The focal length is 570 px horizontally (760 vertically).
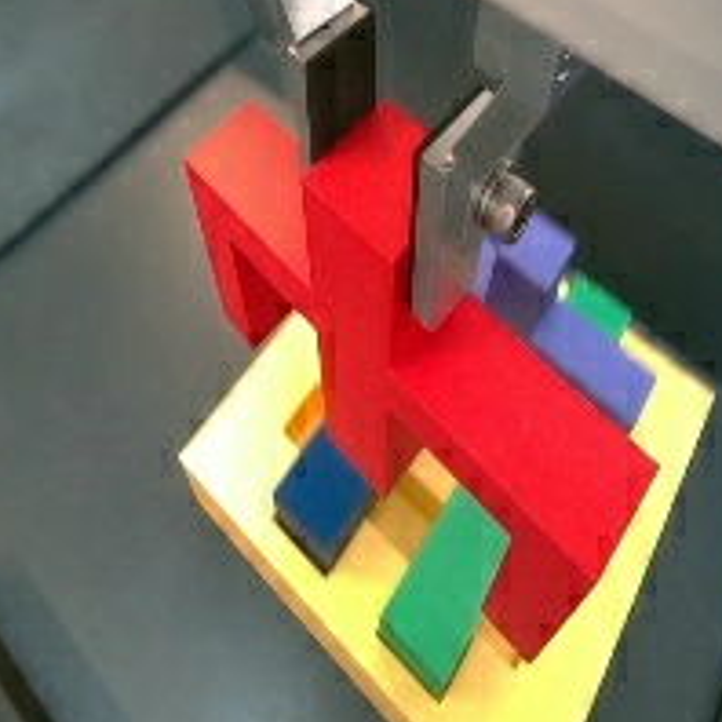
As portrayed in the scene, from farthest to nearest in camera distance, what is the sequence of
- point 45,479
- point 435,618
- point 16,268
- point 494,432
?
1. point 16,268
2. point 45,479
3. point 435,618
4. point 494,432

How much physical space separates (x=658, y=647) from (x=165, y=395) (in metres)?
0.340

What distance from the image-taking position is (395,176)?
0.463 ft

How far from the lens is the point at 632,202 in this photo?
40.2 centimetres

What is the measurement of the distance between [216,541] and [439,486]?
0.472ft

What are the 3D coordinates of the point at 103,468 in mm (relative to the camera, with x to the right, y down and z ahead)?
(-171, 54, 374)

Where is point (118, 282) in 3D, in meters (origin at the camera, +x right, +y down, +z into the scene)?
(-0.187, -0.045, 0.435)

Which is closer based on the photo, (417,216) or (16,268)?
(417,216)

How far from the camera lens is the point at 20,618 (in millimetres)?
335

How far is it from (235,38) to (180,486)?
1.141 ft

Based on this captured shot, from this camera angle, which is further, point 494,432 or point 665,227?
point 665,227

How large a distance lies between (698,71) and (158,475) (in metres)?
0.364

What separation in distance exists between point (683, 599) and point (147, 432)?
1.169 ft

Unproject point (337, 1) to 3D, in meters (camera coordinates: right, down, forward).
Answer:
(-0.006, -0.063, 0.132)

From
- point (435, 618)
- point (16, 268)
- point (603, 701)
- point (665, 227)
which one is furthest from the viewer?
point (16, 268)

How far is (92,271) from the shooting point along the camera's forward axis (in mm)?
439

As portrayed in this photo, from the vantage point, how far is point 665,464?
33.0 centimetres

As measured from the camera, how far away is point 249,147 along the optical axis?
0.633 feet

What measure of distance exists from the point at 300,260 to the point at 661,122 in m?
0.298

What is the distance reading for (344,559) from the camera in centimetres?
30.2

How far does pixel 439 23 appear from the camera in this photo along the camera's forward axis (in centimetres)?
42.3

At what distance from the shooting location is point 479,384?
0.497 feet

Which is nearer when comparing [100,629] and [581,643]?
[581,643]
